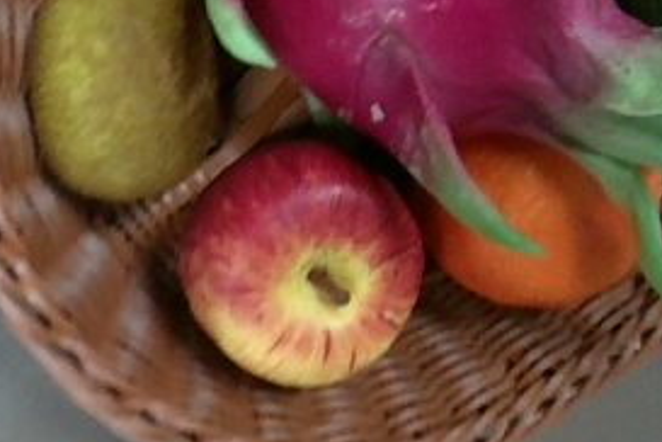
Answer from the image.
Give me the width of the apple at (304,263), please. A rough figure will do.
7 centimetres

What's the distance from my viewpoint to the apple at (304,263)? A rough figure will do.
26 centimetres

